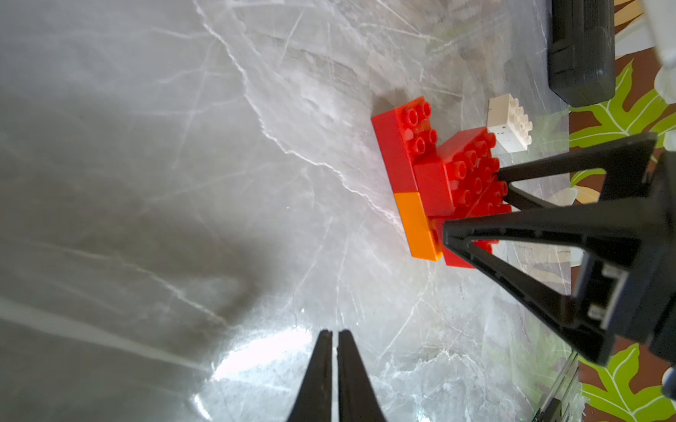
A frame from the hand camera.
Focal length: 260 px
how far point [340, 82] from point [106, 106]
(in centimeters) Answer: About 10.4 cm
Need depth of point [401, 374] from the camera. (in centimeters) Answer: About 18.0 cm
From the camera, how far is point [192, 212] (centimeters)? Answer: About 9.6 cm
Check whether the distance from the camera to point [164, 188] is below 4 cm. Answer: No
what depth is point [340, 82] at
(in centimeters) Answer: About 14.2 cm
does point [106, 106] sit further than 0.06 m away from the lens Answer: Yes
